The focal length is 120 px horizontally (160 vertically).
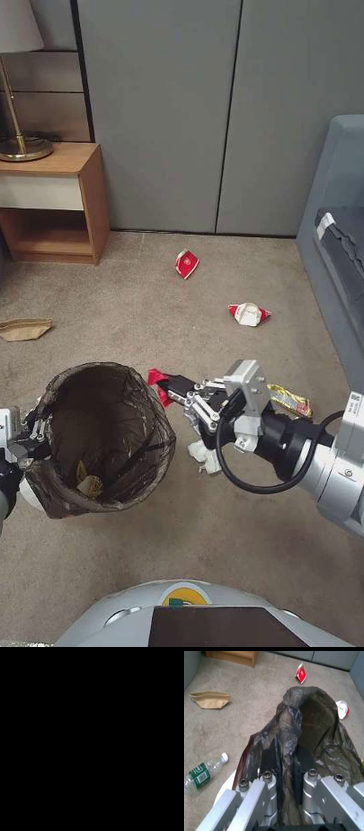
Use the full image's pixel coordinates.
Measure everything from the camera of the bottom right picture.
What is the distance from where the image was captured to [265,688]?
927 mm

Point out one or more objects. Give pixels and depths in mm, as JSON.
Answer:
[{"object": "plastic bottle", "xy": [203, 772], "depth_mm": 466}]

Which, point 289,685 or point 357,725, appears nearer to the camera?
point 357,725

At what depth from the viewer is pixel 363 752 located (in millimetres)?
747

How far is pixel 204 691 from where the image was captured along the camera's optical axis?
0.79 m

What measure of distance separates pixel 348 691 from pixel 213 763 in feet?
3.88

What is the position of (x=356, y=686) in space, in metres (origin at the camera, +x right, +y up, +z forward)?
(0.778, 0.389, 1.160)

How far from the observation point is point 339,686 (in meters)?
1.14

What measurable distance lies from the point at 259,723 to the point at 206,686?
43.2cm

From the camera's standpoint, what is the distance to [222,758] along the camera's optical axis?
547 mm

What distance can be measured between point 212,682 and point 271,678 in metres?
0.45

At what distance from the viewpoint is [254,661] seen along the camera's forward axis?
1.06 meters

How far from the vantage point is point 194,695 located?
2.329 ft

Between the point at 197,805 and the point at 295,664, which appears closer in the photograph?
the point at 197,805

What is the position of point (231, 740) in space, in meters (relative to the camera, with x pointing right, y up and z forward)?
(-0.220, 0.002, 0.635)

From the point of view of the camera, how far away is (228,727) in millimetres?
675

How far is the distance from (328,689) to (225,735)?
0.91 meters

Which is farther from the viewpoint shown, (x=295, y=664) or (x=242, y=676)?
(x=295, y=664)
